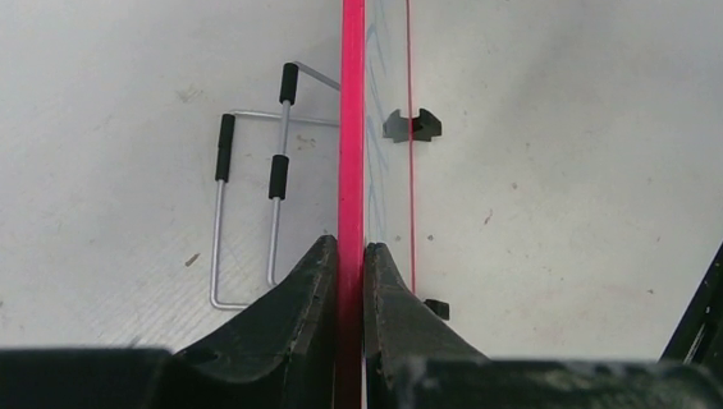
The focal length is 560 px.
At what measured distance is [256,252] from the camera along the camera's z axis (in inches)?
16.48

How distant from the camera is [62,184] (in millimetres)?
398

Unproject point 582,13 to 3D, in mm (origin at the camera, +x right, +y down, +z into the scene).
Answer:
(226, -195, 554)

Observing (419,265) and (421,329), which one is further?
(419,265)

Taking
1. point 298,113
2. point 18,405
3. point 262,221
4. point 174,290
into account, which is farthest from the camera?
point 298,113

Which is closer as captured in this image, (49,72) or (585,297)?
(49,72)

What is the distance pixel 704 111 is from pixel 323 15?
1.320ft

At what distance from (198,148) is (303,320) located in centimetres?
36.1

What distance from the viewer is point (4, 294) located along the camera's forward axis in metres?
0.373

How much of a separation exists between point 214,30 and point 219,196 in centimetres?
14.3

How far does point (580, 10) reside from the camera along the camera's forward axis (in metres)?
0.554

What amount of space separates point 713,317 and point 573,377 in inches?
22.39

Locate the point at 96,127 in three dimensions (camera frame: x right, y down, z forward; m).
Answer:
(-0.197, -0.058, 0.413)

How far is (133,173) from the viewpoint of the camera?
41.1 cm

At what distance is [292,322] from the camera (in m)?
0.089

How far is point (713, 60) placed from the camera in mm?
582

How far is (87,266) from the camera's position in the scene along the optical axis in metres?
0.389

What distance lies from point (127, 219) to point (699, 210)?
0.511 m

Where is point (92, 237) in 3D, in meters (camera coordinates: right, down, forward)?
(-0.190, 0.023, 0.394)

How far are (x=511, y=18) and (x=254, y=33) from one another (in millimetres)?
248

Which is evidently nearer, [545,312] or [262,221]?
[262,221]

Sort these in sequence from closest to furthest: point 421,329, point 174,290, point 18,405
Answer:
point 18,405 → point 421,329 → point 174,290

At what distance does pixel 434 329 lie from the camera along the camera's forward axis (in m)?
0.087
